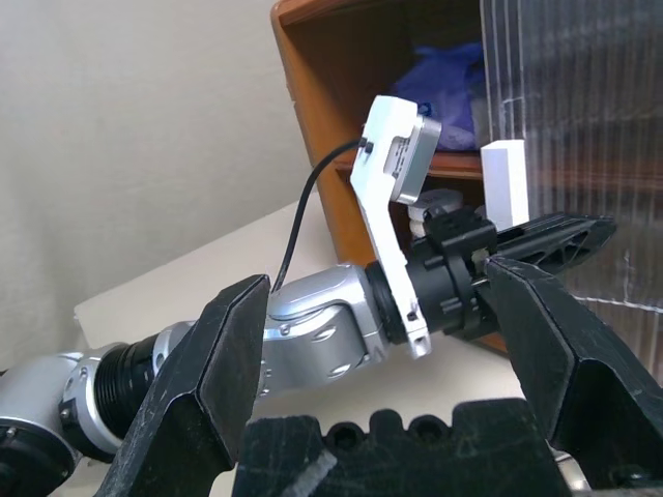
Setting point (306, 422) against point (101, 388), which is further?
point (101, 388)

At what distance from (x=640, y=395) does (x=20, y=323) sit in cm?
85.4

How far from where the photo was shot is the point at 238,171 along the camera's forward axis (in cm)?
86.4

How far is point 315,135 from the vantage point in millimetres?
382

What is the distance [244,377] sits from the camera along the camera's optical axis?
88 millimetres

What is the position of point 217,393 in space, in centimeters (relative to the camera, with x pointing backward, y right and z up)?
(-7.3, -2.0, -2.6)

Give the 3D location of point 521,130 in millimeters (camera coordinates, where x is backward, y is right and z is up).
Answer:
(-213, 101, 61)

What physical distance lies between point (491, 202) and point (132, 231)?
0.707 metres

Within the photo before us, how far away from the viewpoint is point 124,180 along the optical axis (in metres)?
0.740

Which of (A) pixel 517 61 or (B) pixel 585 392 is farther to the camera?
(A) pixel 517 61

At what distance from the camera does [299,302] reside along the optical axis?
0.200 meters

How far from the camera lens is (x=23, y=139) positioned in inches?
25.07

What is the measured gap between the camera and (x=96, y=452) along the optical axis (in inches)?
8.95

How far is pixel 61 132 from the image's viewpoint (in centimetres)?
66.5

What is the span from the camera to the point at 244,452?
60mm

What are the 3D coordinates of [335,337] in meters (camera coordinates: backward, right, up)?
(-0.198, 0.004, -0.043)

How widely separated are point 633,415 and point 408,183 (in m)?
0.148

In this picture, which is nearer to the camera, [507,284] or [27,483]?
[507,284]

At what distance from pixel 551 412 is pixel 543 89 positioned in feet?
0.592

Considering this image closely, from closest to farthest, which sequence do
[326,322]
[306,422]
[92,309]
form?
1. [306,422]
2. [326,322]
3. [92,309]

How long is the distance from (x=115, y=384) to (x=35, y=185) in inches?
23.47

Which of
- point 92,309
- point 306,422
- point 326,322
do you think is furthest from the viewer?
point 92,309

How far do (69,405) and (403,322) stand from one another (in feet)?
0.621
